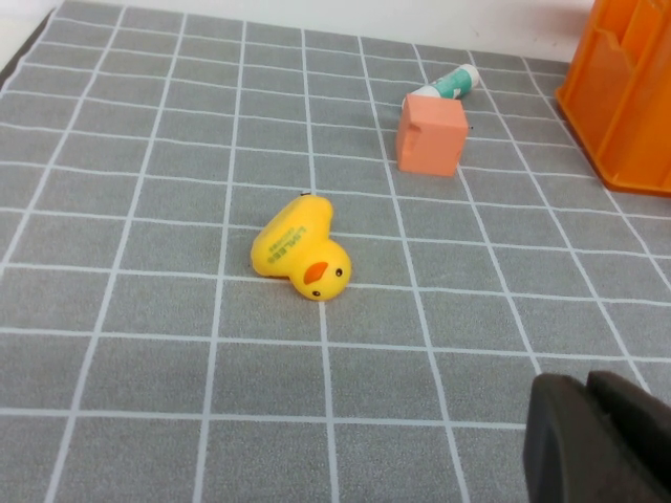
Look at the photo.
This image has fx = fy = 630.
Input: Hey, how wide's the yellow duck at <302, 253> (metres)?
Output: Approximately 0.046 metres.
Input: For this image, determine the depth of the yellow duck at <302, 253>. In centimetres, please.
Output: 29.7 centimetres.
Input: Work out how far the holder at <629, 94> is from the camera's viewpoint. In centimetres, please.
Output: It's about 40.4 centimetres away.
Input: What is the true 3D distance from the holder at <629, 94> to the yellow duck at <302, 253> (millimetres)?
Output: About 251 millimetres.
